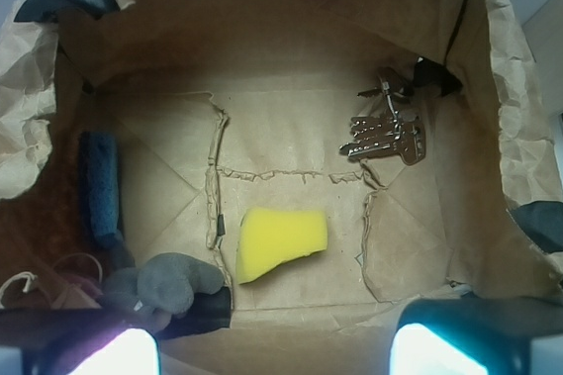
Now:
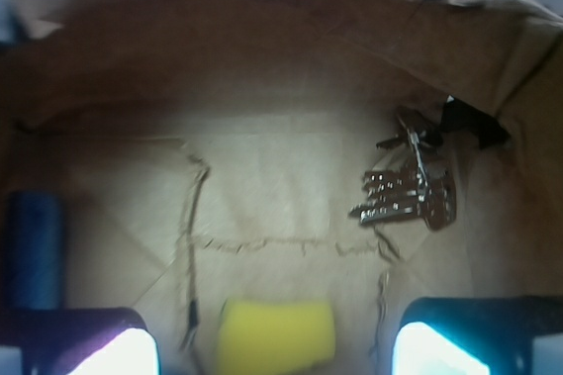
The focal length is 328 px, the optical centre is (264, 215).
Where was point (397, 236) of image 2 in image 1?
[378, 169]
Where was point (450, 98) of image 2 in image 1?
[420, 58]
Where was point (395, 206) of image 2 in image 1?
[376, 144]
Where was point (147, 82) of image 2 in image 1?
[182, 51]
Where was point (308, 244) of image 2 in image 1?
[307, 175]
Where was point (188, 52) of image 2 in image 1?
[213, 26]
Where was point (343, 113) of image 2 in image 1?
[334, 73]
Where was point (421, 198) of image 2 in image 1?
[396, 137]
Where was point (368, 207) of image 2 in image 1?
[354, 145]
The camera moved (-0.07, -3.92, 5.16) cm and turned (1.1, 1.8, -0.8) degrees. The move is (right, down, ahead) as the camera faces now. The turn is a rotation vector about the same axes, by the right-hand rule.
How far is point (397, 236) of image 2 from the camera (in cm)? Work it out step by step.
Same point in image 1: (378, 169)
Lens distortion: small
Without the rotation = (378, 169) rotated by (-1.1, -1.8, 0.8) degrees = (367, 177)
Disparity in y = 177 - 236 = -59 px
Pixels from centre = 177 - 215 = -38 px
Depth = (focal length · move down - pixels from centre · move ahead) / disparity = (328 · (-3.92) - (-38) · 5.16) / (-59) = (-1285.76 - (-196.08)) / (-59) = -1089.68 / (-59) = 18.5 cm
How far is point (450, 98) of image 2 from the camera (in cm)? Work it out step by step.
Same point in image 1: (420, 58)
Lens distortion: too large to triangulate
Depth ≈ 18.2 cm
